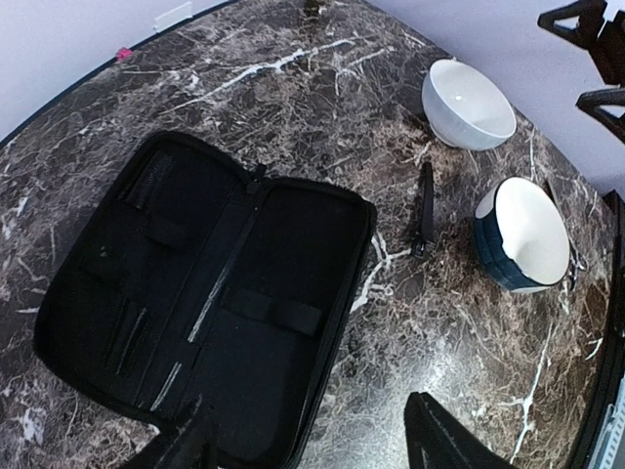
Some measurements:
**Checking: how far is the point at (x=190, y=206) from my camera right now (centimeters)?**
around 25.9 cm

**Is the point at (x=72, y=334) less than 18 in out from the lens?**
yes

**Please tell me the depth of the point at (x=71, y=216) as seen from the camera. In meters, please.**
around 0.243 m

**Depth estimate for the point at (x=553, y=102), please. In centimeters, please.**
around 41.8 cm

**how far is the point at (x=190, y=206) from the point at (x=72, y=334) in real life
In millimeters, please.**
around 138 mm

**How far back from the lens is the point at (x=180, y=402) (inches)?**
around 8.0 in

